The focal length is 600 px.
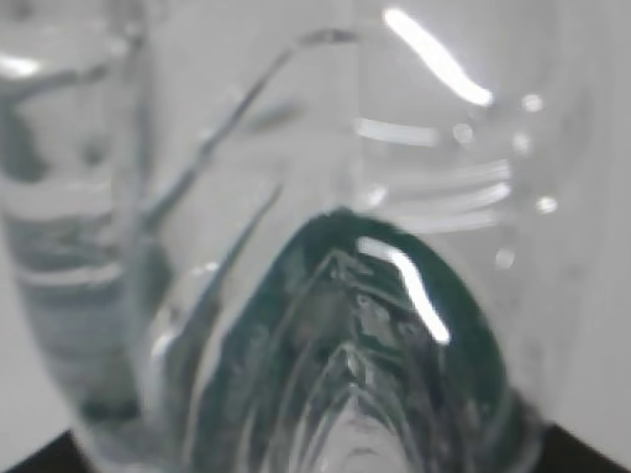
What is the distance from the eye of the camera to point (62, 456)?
0.246 ft

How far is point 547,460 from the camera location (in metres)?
0.074

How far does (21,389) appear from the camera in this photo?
0.335 metres

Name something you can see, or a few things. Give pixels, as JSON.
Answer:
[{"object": "bottle", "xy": [321, 189]}]

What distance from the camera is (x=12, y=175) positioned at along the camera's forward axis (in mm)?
297

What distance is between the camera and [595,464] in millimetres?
72

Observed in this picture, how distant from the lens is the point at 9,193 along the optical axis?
297 millimetres

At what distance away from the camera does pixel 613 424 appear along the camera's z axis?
34.1 cm

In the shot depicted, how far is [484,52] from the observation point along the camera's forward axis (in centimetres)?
34.1
